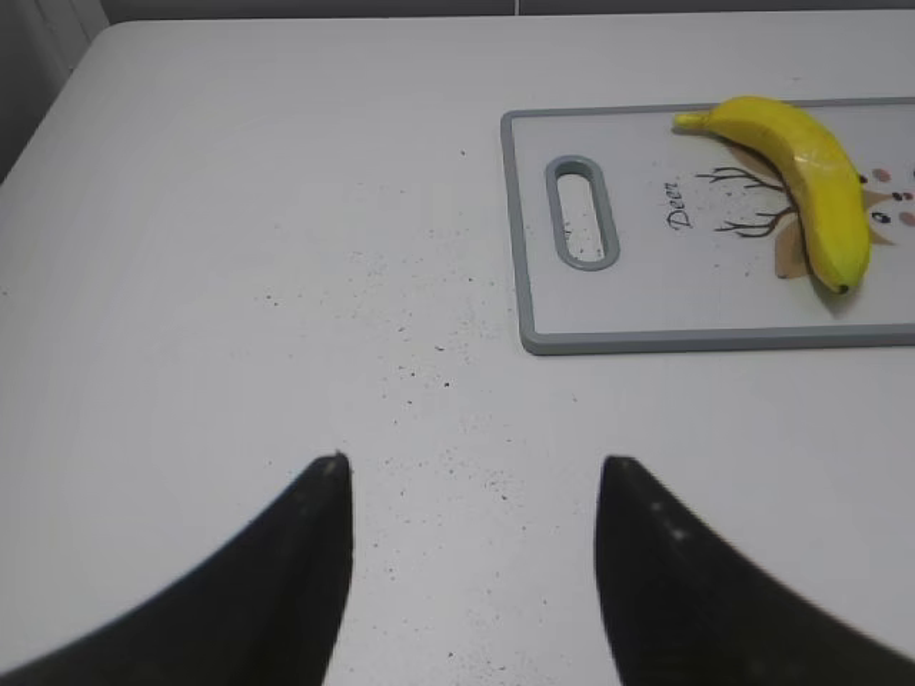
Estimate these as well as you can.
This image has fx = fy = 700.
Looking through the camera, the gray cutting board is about 44.3 centimetres away.
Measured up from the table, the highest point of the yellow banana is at 4.2 centimetres.
